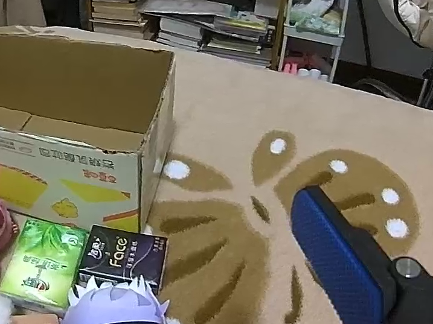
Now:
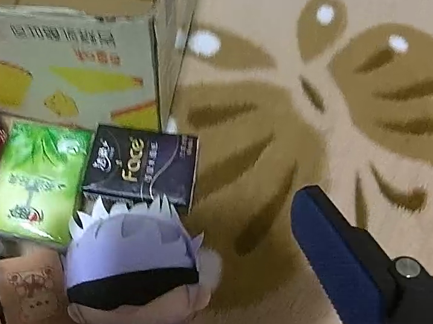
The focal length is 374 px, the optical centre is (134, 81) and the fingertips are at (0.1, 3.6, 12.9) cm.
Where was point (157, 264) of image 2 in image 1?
[135, 319]
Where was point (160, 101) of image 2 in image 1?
[140, 211]
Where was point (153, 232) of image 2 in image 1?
[132, 298]
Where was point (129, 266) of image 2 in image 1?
[115, 320]
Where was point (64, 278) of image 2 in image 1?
out of view
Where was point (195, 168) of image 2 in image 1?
[164, 260]
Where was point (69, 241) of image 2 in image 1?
[67, 306]
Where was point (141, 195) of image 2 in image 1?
[123, 277]
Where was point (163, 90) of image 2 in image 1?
[143, 204]
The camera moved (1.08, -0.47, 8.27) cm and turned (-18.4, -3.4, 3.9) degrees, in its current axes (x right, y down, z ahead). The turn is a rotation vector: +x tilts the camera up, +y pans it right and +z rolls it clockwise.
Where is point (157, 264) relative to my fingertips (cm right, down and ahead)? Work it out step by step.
In image 1: (135, 319)
Lens distortion: too large to triangulate
Depth ≈ 15.4 cm
Right of the camera ≈ 1.0 cm
Down from the camera ≈ 8.3 cm
From the fingertips = (right, down, depth) − fingertips = (1.0, 8.3, 15.4) − (0.1, 3.6, 12.9) = (0.9, 4.7, 2.5) cm
Is that point where the fingertips would close? no
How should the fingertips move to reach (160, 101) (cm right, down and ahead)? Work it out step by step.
In image 1: (140, 211)
Lens distortion: too large to triangulate
Depth ≈ 21.2 cm
Right of the camera = (x − centre x) × depth / focal length = (160 − 134) × 21.2 / 374 = 1.5 cm
Down from the camera = (y − centre y) × depth / focal length = (101 − 81) × 21.2 / 374 = 1.1 cm
From the fingertips = (right, down, depth) − fingertips = (1.5, 1.1, 21.2) − (0.1, 3.6, 12.9) = (1.4, -2.5, 8.3) cm
Is that point where the fingertips would close? no
